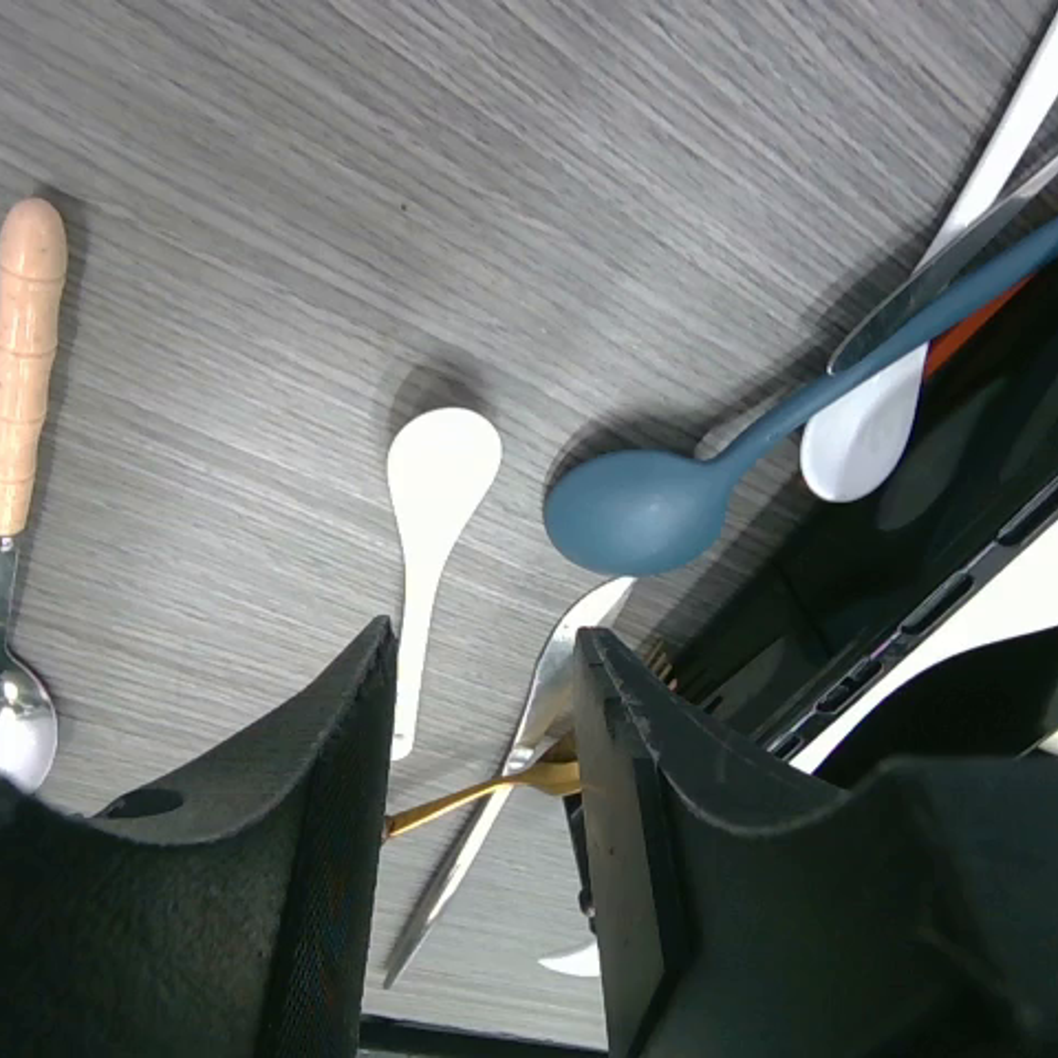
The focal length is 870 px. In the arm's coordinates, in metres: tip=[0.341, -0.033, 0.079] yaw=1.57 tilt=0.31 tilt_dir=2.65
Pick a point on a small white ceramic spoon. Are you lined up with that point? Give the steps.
Small white ceramic spoon: at (444, 457)
Going straight down, the gripper lands at: (455, 472)
Error right in the picture ≈ -0.002 m
Error up in the picture ≈ 0.004 m
Picture right, in the arm's axes = (cos(yaw), sin(yaw)) = (cos(1.57), sin(1.57)) = (0.001, 1.000)
Picture up, in the arm's axes = (-sin(yaw), cos(yaw)) = (-1.000, 0.001)
Move = error right · picture right + error up · picture up = -0.002 · (0.001, 1.000) + 0.004 · (-1.000, 0.001) = (-0.004, -0.002) m
New position = tip + move = (0.341, -0.033) + (-0.004, -0.002) = (0.337, -0.035) m
Length of the move = √((-0.004)² + (-0.002)²) = 0.004 m
Lined up (within 0.02 m)? 0.004 < 0.02, so yes
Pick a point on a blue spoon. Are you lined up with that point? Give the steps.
Blue spoon: at (629, 512)
Going straight down, the gripper lands at: (455, 472)
Error right in the picture ≈ 0.041 m
Error up in the picture ≈ -0.013 m
Picture right, in the arm's axes = (cos(yaw), sin(yaw)) = (cos(1.57), sin(1.57)) = (0.001, 1.000)
Picture up, in the arm's axes = (-sin(yaw), cos(yaw)) = (-1.000, 0.001)
Move = error right · picture right + error up · picture up = 0.041 · (0.001, 1.000) + (-0.013) · (-1.000, 0.001) = (0.013, 0.041) m
New position = tip + move = (0.341, -0.033) + (0.013, 0.041) = (0.354, 0.008) m
Length of the move = √(0.013² + 0.041²) = 0.043 m
Lined up (within 0.02 m)? 0.043 ≥ 0.02, so no
